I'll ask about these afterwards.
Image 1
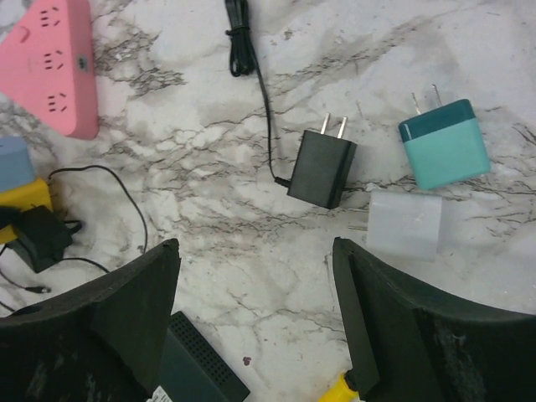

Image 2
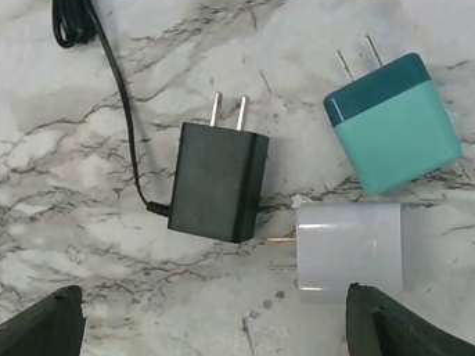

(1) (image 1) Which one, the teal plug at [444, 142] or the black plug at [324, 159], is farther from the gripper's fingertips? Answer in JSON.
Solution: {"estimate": "teal plug"}
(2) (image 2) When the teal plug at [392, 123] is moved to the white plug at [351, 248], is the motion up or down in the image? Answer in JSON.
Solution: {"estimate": "down"}
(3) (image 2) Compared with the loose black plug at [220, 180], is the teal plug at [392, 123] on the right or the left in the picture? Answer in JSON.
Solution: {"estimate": "right"}
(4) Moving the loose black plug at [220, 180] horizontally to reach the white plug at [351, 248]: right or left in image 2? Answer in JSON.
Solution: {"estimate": "right"}
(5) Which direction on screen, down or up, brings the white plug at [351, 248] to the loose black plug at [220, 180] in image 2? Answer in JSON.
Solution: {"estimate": "up"}
